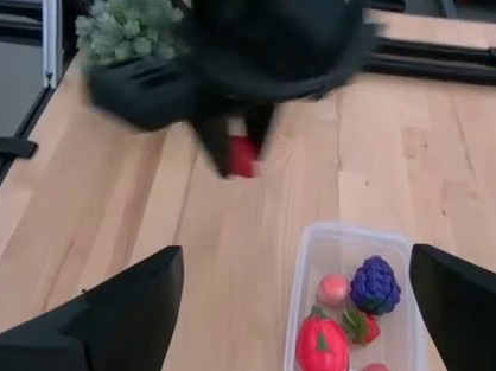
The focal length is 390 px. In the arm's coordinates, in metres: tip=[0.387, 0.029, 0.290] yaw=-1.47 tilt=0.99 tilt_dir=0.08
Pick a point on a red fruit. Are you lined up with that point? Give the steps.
Red fruit: at (320, 352)
Spot straight below the gripper: below the image
Error right in the image ≈ 0.051 m
Error up in the image ≈ 0.039 m
Image right, in the arm's axes = (cos(yaw), sin(yaw)) = (cos(-1.47), sin(-1.47)) = (0.101, -0.995)
Image up, in the arm's axes = (-sin(yaw), cos(yaw)) = (0.995, 0.101)
Move = error right · image right + error up · image up = 0.051 · (0.101, -0.995) + 0.039 · (0.995, 0.101) = (0.044, -0.047) m
New position = tip + move = (0.387, 0.029) + (0.044, -0.047) = (0.431, -0.018) m
Distance to move = √(0.044² + (-0.047)²) = 0.064 m
Lined up (within 0.02 m)? 0.064 ≥ 0.02, so no
